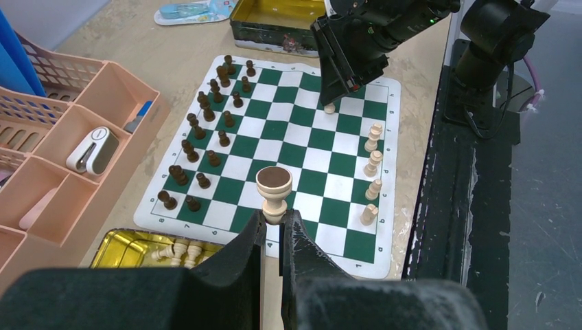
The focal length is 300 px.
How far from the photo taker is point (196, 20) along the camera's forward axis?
1.946 ft

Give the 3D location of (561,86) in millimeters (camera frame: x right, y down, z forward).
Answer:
(439, -134, 481)

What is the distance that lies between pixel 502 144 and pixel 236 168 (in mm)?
389

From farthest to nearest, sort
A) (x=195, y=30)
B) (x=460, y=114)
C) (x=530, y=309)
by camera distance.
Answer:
(x=195, y=30) > (x=460, y=114) > (x=530, y=309)

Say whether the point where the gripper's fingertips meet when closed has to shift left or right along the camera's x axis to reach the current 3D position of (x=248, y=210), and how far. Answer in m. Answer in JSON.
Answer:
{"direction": "left", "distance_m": 0.054}

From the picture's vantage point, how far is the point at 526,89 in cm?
47.9

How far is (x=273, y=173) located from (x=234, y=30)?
1.582 ft

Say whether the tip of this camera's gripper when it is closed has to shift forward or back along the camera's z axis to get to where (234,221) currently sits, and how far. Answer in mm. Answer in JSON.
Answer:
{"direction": "forward", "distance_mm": 235}

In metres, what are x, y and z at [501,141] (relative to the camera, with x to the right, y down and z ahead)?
(0.303, -0.039, 0.430)

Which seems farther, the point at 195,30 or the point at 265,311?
the point at 195,30

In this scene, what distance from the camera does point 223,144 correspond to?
0.438 metres

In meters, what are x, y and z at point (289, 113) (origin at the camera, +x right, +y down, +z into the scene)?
(-0.009, -0.086, 0.470)

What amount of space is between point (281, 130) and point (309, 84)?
106 mm

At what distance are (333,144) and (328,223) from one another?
0.123m

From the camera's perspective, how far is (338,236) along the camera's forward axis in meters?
0.372

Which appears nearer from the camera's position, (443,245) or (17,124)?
(443,245)

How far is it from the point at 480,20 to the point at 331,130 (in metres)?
0.245

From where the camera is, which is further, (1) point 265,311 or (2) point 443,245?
(2) point 443,245

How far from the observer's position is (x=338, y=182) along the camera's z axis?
41.0 cm

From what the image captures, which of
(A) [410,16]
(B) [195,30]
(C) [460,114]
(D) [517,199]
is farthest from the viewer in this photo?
(B) [195,30]

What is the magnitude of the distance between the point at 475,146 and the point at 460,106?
0.073 m

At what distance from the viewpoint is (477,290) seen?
330 mm

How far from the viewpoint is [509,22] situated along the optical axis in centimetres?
36.3

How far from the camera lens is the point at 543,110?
0.457 metres

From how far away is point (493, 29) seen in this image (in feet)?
1.241

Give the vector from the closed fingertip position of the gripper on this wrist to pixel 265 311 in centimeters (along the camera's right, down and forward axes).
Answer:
(-2.6, 13.8, 18.4)

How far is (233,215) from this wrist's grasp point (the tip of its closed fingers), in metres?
0.254
